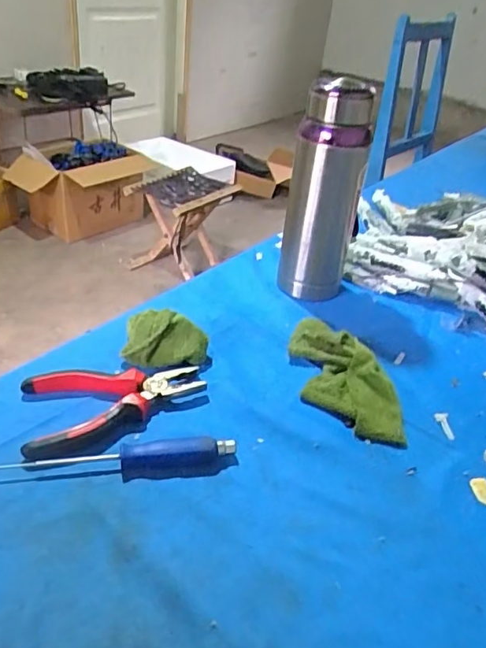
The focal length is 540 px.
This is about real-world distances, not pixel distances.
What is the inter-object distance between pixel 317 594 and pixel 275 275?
41.6cm

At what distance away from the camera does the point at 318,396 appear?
1.671 ft

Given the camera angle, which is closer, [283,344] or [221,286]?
[283,344]

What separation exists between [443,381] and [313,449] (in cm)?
18.4

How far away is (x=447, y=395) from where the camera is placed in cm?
53.7

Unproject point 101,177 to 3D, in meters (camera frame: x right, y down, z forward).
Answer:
(-0.517, -0.535, 1.985)

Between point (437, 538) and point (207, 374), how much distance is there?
0.242 m

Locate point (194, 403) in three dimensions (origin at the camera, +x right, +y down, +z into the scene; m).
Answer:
(-0.044, 0.072, 0.492)

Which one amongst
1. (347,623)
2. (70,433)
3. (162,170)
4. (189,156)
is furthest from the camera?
(189,156)

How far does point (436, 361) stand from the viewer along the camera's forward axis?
587 millimetres

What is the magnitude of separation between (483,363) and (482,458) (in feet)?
0.493

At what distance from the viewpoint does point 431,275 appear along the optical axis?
67.3 cm

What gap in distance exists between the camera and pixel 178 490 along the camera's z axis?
41.5cm

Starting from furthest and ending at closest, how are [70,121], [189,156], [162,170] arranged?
[189,156], [70,121], [162,170]

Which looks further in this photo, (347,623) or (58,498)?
(58,498)

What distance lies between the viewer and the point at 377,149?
1.611m

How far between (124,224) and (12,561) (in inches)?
75.74

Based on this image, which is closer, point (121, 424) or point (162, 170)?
point (121, 424)

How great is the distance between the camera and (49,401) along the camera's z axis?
1.576ft

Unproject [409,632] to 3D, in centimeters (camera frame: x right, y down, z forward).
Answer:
(10.5, 19.4, 34.1)

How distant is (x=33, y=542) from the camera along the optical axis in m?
0.369

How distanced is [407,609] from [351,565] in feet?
0.141

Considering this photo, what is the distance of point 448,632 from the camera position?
0.342 meters
